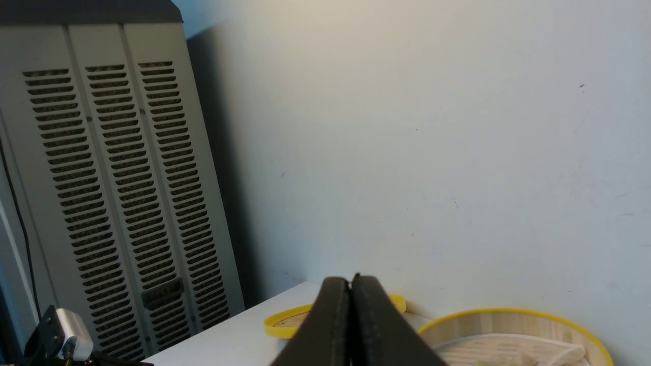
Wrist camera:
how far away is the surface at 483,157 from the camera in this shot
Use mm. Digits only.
696

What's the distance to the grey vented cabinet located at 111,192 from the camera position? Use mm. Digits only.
1058

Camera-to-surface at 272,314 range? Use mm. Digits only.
1029

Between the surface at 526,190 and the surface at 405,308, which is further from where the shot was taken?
surface at 405,308

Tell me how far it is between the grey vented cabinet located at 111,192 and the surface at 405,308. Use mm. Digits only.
702

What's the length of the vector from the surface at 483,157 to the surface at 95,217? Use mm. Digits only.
838

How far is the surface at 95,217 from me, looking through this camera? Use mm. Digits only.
1036

